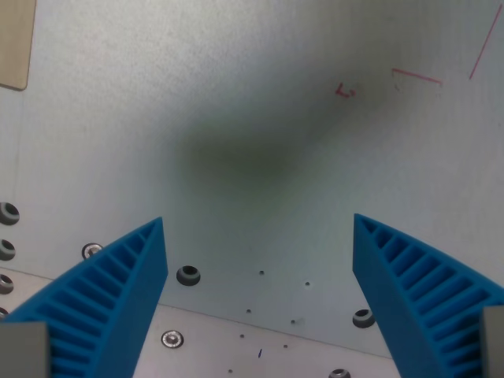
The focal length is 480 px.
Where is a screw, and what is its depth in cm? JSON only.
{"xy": [172, 339], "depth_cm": 38.8}
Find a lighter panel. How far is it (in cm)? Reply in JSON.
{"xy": [236, 346], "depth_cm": 39.0}
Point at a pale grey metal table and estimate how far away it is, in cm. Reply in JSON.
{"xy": [236, 94], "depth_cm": 31.0}
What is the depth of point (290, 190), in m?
0.337
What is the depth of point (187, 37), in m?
0.296
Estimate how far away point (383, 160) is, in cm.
32.8
